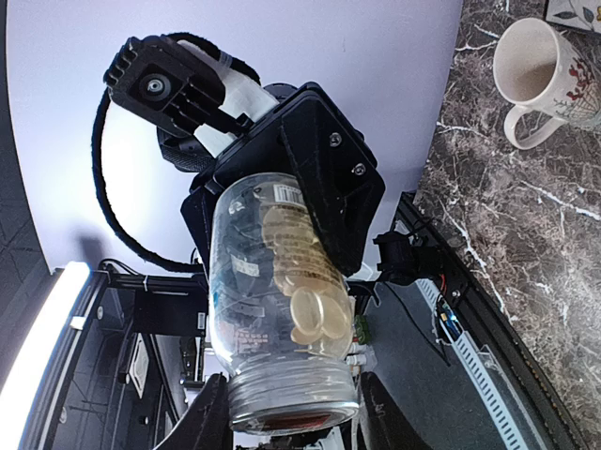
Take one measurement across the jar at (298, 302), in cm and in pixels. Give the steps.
Physical span ~ 4.7 cm
Opposite edges: (209, 307), (350, 300)
Span in the image = sqrt((350 - 209)**2 + (307 - 300)**2) = 141 px
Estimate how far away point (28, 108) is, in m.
0.507
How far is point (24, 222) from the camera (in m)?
2.258
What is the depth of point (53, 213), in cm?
64.4
